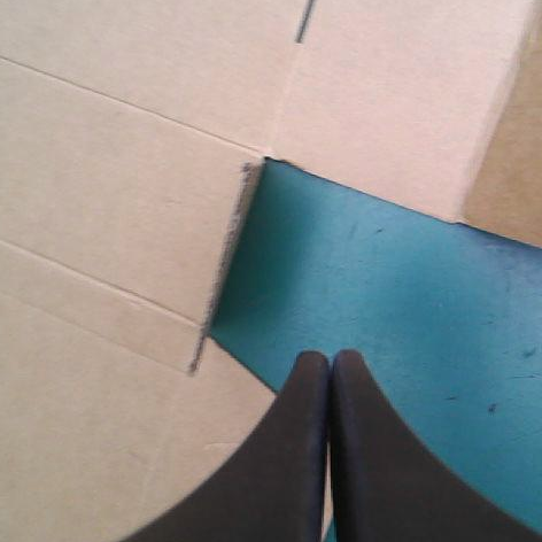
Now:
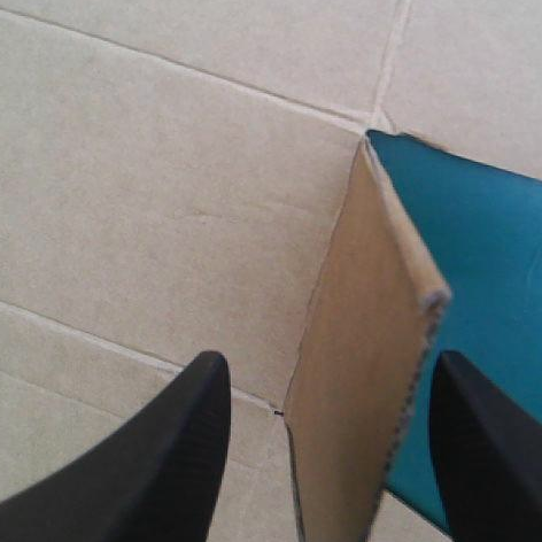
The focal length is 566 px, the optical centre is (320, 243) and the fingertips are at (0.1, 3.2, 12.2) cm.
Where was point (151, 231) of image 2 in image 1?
[137, 210]
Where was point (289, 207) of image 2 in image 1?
[220, 198]
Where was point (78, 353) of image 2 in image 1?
[82, 290]
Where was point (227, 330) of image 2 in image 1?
[177, 273]
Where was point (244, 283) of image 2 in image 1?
[190, 244]
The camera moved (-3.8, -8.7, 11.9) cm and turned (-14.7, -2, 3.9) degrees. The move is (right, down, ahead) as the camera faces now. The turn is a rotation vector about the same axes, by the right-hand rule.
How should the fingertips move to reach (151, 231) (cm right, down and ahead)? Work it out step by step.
In image 1: (137, 210)
Lens distortion: small
Corrected for the turn = (137, 210) rotated by (14.7, 2, -3.9) degrees = (144, 73)
Parallax in y = 73 - 231 = -158 px
Pixels from centre = 73 - 243 = -170 px
Depth = (focal length · move down - pixels from centre · move ahead) / parallax = (566 · (-8.7) - (-170) · 11.9) / (-158) = (-4924.2 - (-2023)) / (-158) = -2901.2 / (-158) = 18.4 cm
Right of the camera = (x - centre x) · depth / focal length = (151 - 320) · 18.4 / 566 = -5.5 cm
Down from the camera = (y - centre y) · depth / focal length = (231 - 243) · 18.4 / 566 = -0.4 cm
From the fingertips = (right, down, depth) - fingertips = (-5.5, -0.4, 18.4) - (0.1, 3.2, 12.2) = (-5.6, -3.6, 6.2) cm
Would closing now pinch that exact spot? no
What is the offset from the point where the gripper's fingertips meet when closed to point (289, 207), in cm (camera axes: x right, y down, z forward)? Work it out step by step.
In image 1: (220, 198)
Lens distortion: small
Corrected for the turn = (220, 198) rotated by (14.7, 2, -3.9) degrees = (227, 53)
Parallax in y = 53 - 207 = -154 px
Pixels from centre = 53 - 243 = -190 px
Depth = (focal length · move down - pixels from centre · move ahead) / parallax = (566 · (-8.7) - (-190) · 11.9) / (-154) = (-4924.2 - (-2261)) / (-154) = -2663.2 / (-154) = 17.3 cm
Right of the camera = (x - centre x) · depth / focal length = (289 - 320) · 17.3 / 566 = -0.9 cm
Down from the camera = (y - centre y) · depth / focal length = (207 - 243) · 17.3 / 566 = -1.1 cm
From the fingertips = (right, down, depth) - fingertips = (-0.9, -1.1, 17.3) - (0.1, 3.2, 12.2) = (-1.0, -4.3, 5.1) cm
Would closing now pinch that exact spot? no
